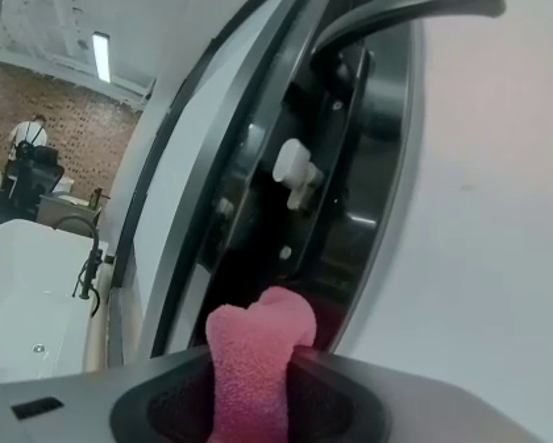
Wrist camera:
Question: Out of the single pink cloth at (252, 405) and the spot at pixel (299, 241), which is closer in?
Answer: single pink cloth at (252, 405)

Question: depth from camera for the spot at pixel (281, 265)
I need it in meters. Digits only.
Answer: 0.138

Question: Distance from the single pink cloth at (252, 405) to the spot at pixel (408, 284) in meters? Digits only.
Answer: 0.099

